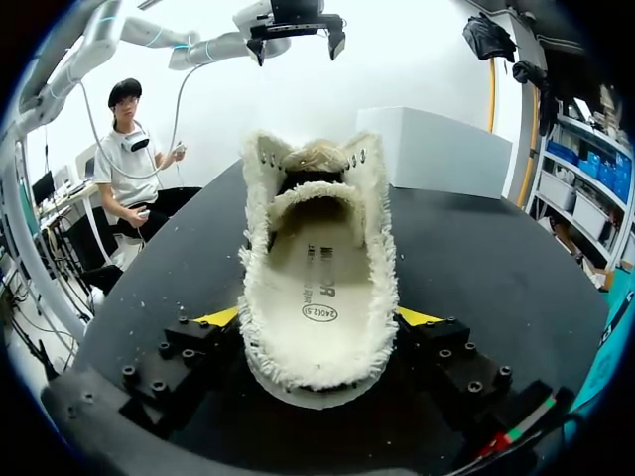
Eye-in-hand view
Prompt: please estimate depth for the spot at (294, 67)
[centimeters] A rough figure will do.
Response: 107

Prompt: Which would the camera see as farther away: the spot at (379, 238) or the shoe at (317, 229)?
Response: shoe at (317, 229)

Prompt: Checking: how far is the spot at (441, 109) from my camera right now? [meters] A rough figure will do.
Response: 1.20

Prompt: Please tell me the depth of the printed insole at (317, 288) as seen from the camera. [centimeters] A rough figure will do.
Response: 12

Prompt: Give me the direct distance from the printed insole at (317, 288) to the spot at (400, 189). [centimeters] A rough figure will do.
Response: 28

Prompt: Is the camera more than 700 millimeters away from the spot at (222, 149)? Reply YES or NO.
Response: YES

